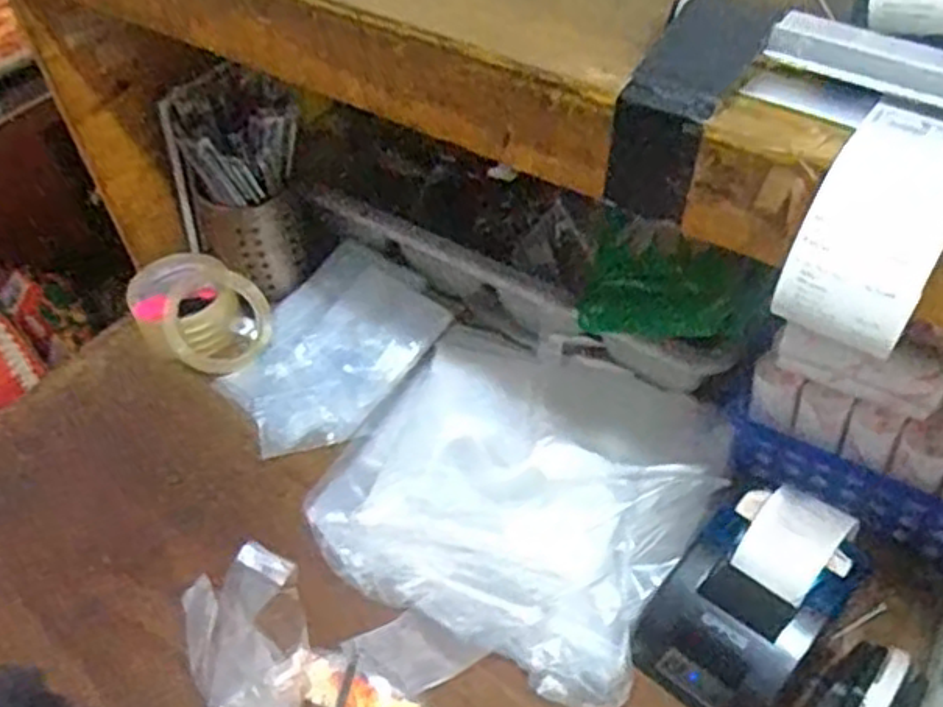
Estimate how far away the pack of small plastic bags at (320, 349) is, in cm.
84.9
